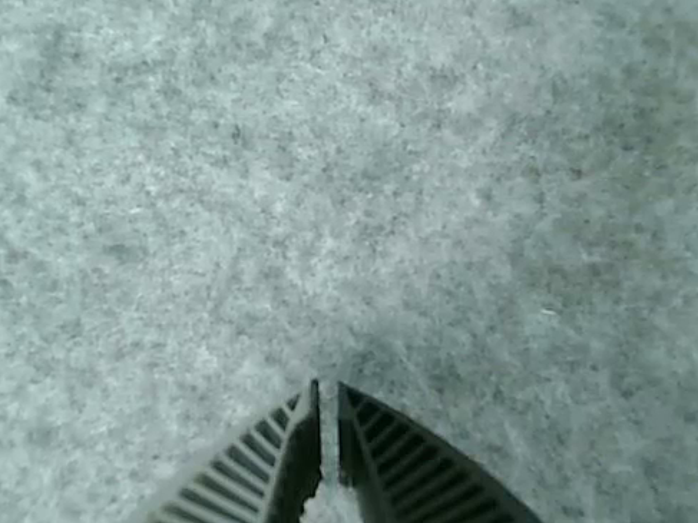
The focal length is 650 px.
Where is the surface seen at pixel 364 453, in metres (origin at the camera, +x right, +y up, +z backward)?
(0.002, -0.030, -0.101)

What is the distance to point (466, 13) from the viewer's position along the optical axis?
14.0 centimetres

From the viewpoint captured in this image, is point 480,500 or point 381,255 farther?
point 381,255

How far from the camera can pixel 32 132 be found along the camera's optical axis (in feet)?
0.458

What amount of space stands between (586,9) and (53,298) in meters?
0.128

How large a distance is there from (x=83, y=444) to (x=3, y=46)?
8.4 cm

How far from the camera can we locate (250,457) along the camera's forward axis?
0.323 feet

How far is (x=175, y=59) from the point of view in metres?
0.140

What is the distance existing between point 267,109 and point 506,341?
7.0 centimetres

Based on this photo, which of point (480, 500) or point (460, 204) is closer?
point (480, 500)

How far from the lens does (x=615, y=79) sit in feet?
0.455

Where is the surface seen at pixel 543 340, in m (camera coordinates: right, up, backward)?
(0.041, -0.017, -0.134)

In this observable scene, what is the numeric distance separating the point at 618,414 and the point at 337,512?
0.062m

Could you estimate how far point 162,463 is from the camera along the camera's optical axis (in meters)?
0.134

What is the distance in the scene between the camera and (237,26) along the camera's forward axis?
0.462 feet

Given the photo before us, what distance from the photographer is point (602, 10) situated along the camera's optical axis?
140mm

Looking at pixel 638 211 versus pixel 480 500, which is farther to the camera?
pixel 638 211

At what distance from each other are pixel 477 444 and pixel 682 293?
2.13 inches

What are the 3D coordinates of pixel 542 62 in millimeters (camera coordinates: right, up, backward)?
(41, 43, -139)

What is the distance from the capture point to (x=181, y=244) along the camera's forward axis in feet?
0.450

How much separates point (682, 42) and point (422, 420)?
0.324ft
